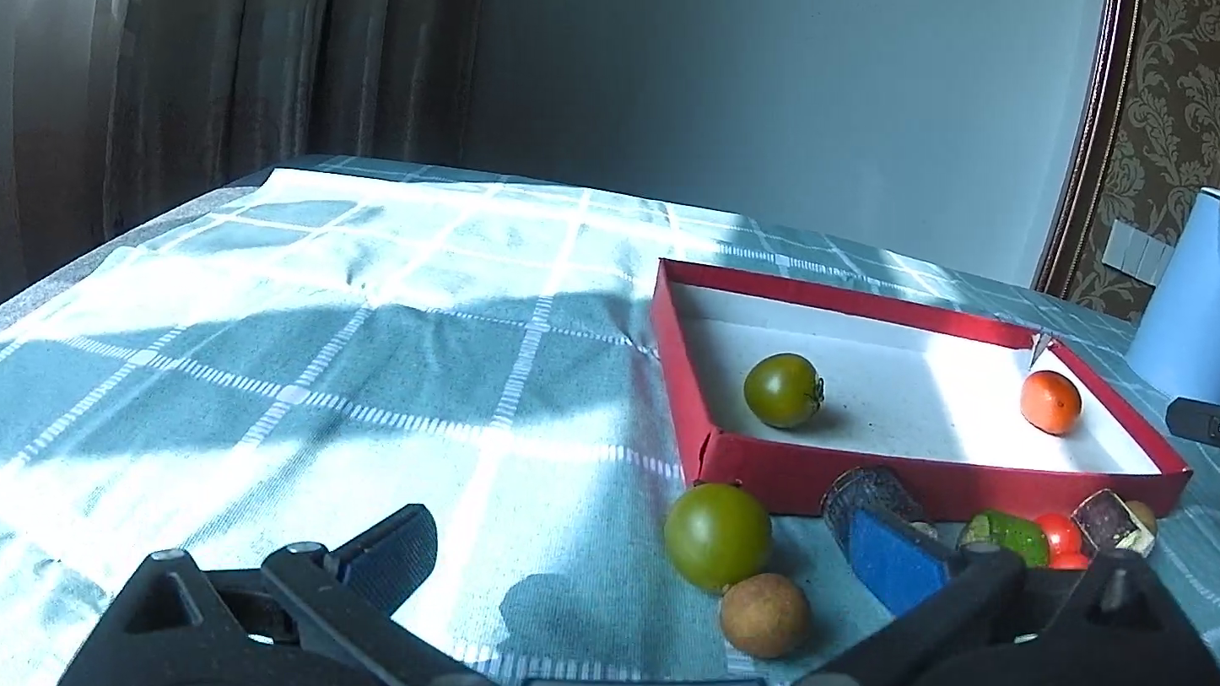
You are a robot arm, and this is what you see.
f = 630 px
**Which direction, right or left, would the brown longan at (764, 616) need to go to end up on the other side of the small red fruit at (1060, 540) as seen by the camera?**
Right

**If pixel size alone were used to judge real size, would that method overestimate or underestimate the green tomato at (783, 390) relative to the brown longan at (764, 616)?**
Underestimate

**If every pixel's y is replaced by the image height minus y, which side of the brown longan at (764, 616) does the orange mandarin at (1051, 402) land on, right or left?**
Right

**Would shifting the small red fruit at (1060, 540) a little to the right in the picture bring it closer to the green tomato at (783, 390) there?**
No

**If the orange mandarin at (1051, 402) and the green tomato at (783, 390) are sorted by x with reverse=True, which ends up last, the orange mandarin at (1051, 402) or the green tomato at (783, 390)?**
The green tomato

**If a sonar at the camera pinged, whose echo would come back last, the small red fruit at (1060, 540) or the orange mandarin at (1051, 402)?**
The orange mandarin

